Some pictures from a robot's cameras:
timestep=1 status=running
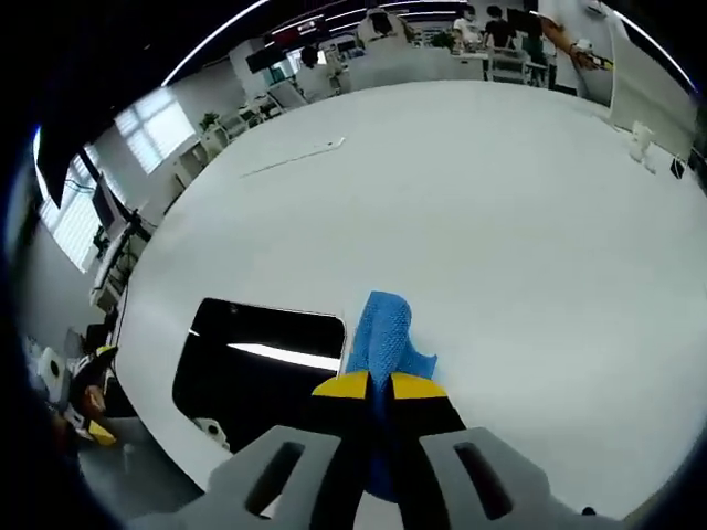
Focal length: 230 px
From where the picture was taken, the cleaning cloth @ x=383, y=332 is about 4 in away.
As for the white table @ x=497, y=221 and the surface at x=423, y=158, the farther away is the surface at x=423, y=158.
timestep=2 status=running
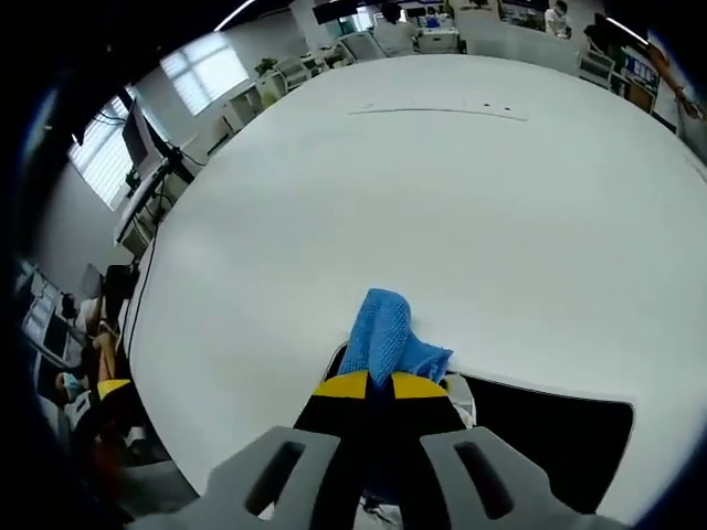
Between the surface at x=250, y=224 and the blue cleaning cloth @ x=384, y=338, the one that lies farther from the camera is the surface at x=250, y=224.
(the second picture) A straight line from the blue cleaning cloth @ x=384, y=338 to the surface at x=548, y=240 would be 6 in long.
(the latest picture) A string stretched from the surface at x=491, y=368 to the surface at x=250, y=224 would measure 11 in.
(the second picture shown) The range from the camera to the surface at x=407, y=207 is 8 in.
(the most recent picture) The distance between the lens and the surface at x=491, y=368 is 4 in.
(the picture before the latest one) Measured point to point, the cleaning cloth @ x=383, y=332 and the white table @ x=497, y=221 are 8 in apart.
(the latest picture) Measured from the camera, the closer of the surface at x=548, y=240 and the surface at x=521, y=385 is the surface at x=521, y=385.
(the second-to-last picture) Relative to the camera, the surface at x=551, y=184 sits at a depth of 9 in.
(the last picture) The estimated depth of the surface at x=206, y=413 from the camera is 6 in.
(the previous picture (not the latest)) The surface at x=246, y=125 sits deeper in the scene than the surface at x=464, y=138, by 93 in.
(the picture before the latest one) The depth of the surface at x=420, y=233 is 9 in.
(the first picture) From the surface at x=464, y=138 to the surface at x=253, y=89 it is 179 in.
